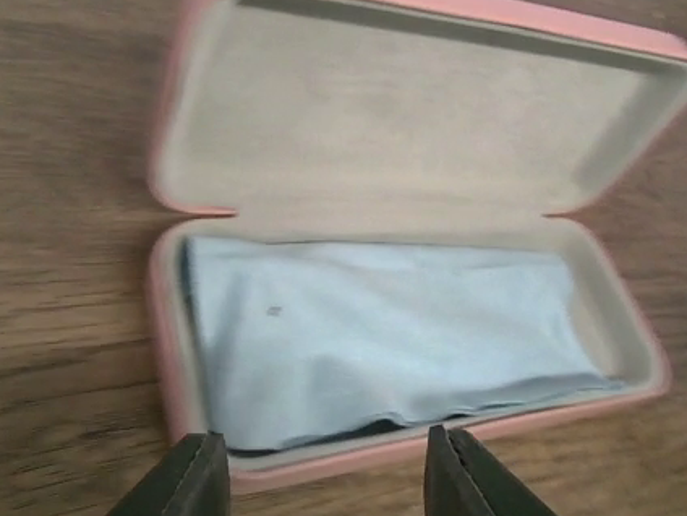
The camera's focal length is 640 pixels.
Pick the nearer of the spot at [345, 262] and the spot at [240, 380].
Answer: the spot at [240, 380]
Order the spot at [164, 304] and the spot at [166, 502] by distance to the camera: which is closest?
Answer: the spot at [166, 502]
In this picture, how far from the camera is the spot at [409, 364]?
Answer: about 0.18 m
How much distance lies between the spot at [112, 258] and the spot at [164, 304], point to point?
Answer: about 0.03 m
